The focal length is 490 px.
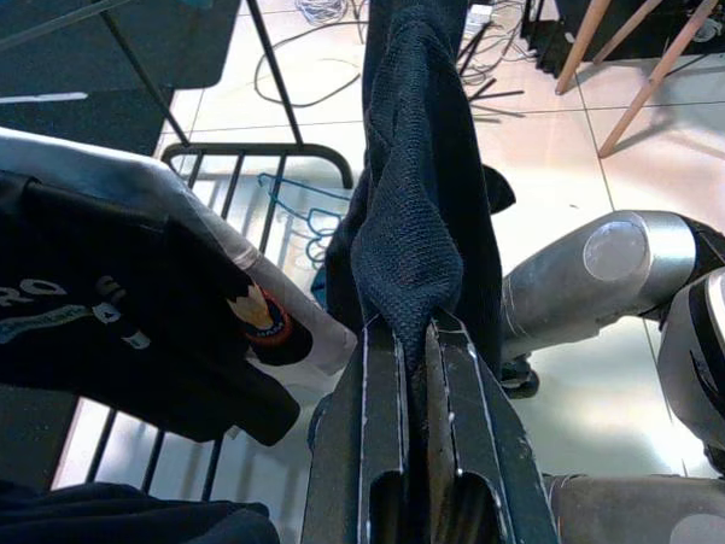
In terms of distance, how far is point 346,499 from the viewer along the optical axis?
6.2 centimetres

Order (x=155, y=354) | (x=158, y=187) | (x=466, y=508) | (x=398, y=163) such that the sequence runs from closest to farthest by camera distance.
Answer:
(x=466, y=508), (x=398, y=163), (x=158, y=187), (x=155, y=354)

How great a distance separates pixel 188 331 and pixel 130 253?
0.382ft

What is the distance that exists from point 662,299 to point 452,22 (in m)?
0.302

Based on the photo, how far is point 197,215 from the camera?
350mm

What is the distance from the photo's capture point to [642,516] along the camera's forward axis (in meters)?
0.334

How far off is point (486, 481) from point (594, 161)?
1.407 m

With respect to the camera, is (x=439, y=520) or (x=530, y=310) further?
(x=530, y=310)

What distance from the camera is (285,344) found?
468 millimetres

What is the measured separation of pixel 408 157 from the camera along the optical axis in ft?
0.379

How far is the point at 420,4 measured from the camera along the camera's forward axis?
14.5 centimetres

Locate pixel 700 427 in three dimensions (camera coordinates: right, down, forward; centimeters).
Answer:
(21.3, 9.8, 30.6)

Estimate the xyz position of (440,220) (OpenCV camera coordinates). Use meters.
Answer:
(0.018, -0.012, 0.110)

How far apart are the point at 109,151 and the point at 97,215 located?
0.140ft

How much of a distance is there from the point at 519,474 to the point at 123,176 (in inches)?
13.04

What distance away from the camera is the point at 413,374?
8.8cm

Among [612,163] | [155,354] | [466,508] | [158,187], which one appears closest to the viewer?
[466,508]

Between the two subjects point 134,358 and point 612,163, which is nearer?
point 134,358

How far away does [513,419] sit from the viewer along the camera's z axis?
0.235 ft

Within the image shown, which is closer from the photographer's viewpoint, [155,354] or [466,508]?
[466,508]

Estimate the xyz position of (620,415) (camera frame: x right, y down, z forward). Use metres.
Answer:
(0.512, 0.284, 0.964)

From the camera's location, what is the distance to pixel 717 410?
11.08 inches

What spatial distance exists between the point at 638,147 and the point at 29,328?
1.403 m
